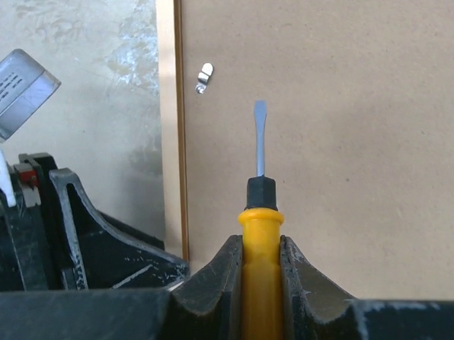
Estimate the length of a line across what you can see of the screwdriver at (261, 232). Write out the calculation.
Physical size ~ 1.4 cm
Edges: (243, 232), (279, 232)
Size in pixels = 279 - 243 = 36 px
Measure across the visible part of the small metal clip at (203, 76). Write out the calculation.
Physical size ~ 2.3 cm
Edges: (197, 92), (209, 63)
Size in pixels = sqrt((209 - 197)**2 + (92 - 63)**2) = 31 px
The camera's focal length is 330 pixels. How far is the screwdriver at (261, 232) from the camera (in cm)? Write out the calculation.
Depth = focal length * physical size / size in pixels = 330 * 1.4 / 36 = 12.8 cm
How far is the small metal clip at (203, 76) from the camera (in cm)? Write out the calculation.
Depth = focal length * physical size / size in pixels = 330 * 2.3 / 31 = 24.5 cm
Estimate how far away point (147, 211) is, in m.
0.29
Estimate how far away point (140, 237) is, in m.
0.26
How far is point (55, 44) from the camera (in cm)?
28.5
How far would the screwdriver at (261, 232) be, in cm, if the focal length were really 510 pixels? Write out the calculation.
Depth = focal length * physical size / size in pixels = 510 * 1.4 / 36 = 19.8 cm
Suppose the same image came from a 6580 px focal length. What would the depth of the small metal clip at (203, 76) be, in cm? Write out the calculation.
Depth = focal length * physical size / size in pixels = 6580 * 2.3 / 31 = 488.2 cm
